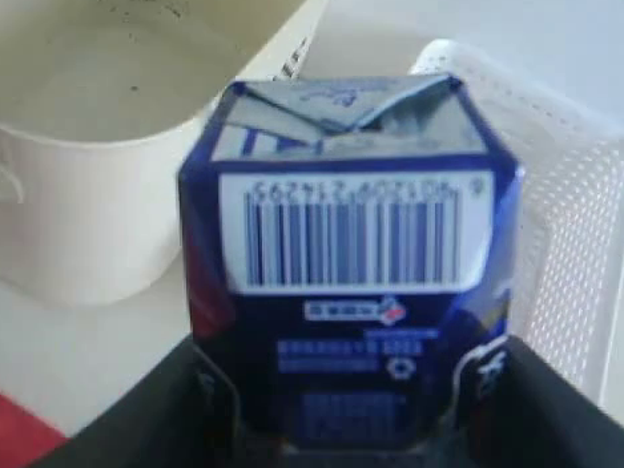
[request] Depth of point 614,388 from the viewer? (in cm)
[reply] It's roughly 38.7 centimetres from the lens.
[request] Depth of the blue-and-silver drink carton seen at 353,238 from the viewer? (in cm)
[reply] It's roughly 7.9 centimetres from the lens.
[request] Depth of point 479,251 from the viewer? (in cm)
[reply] It's roughly 8.0 centimetres from the lens.
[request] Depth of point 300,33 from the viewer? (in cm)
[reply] It's roughly 32.9 centimetres from the lens.
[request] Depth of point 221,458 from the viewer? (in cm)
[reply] It's roughly 10.4 centimetres from the lens.
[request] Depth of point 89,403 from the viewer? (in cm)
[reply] It's roughly 31.8 centimetres from the lens.
